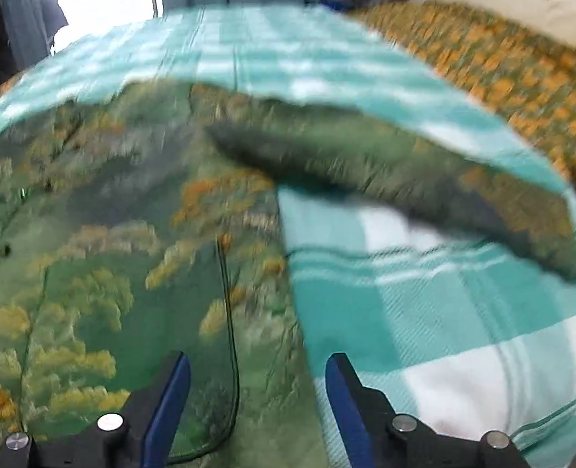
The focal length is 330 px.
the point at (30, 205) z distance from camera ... 27 centimeters.
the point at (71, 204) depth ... 27 centimeters.
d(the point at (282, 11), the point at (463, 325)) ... 151 centimeters.
